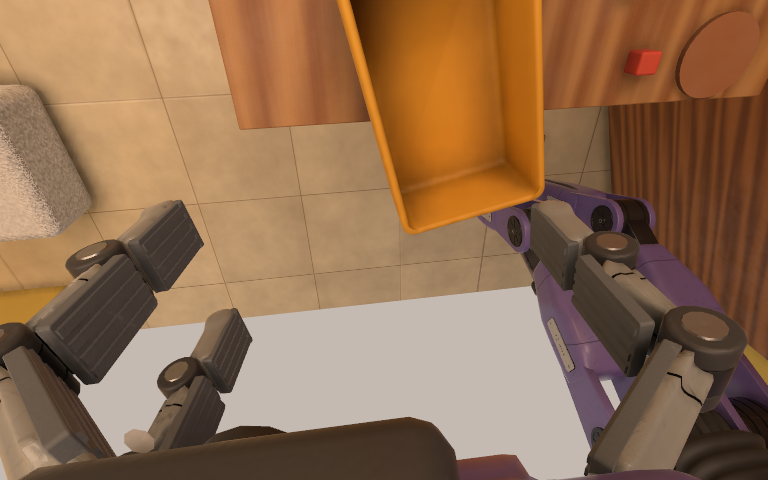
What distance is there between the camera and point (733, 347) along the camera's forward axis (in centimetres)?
7.9

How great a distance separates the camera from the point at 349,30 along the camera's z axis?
0.262 m

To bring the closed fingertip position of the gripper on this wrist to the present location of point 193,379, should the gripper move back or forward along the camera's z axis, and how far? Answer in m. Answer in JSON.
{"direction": "back", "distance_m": 0.018}

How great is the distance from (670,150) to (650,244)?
413 millimetres

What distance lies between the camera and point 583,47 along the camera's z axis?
374mm

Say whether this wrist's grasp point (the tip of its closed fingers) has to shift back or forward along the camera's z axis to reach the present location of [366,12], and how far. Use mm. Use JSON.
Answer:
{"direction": "forward", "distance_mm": 171}

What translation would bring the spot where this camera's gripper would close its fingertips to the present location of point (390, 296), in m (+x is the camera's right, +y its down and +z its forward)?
(0.031, 0.220, 1.334)

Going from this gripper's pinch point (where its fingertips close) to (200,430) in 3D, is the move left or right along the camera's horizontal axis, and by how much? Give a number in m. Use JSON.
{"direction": "left", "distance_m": 0.058}

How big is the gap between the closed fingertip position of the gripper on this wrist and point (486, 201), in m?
0.240

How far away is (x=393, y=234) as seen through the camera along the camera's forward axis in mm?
1329

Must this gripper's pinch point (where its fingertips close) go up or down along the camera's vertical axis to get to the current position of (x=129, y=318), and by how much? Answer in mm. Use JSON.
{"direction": "down", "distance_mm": 17}

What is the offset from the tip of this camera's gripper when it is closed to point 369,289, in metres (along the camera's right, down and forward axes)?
(-0.051, 0.188, 1.300)

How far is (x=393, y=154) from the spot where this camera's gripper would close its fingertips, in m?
0.263

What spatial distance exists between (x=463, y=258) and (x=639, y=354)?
135.8cm

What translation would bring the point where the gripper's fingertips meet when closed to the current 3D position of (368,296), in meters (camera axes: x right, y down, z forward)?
(-0.056, 0.218, 1.319)

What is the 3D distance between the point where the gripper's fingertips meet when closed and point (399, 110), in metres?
0.259

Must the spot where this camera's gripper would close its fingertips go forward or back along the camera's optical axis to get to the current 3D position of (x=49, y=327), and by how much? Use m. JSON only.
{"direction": "back", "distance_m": 0.071}

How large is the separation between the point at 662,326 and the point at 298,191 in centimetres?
116.9

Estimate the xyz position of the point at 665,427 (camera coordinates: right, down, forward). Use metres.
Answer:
(0.054, 0.036, 0.072)

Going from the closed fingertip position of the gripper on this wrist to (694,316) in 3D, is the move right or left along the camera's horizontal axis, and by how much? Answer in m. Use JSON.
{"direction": "right", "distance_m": 0.076}
